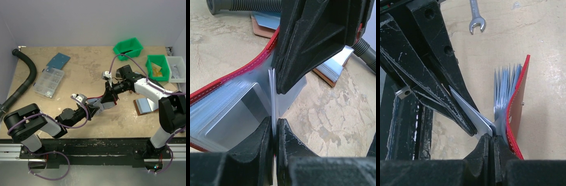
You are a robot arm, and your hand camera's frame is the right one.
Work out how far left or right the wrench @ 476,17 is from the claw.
From here, 29 mm to the left.

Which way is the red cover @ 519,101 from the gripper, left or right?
Should be right.

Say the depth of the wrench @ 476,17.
About 355 mm from the camera.

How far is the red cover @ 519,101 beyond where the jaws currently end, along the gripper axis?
36 mm.

